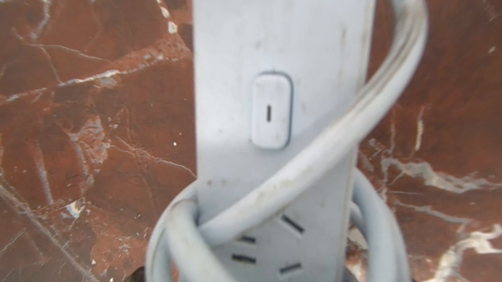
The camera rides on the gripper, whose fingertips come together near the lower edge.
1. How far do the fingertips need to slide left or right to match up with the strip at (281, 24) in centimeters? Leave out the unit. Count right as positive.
+0.3
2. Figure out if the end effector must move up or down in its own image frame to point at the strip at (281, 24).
up
